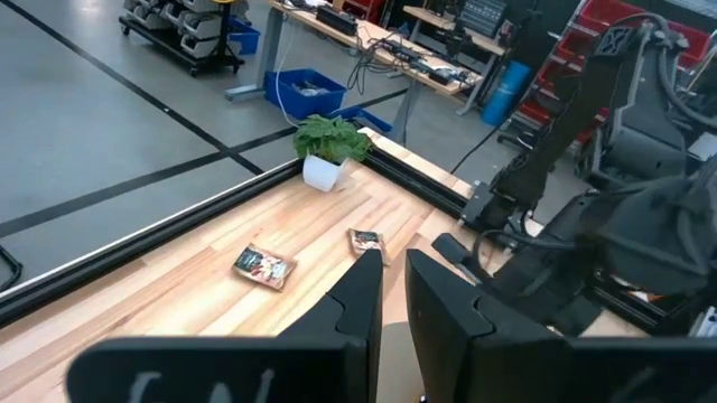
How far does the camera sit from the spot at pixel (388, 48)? 6.9 feet
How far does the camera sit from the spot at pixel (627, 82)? 1.2 feet
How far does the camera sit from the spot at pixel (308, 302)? 1.6 feet
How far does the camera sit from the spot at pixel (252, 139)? 8.0 feet
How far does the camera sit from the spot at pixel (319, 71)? 11.4 feet
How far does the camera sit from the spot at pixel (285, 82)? 9.6 feet
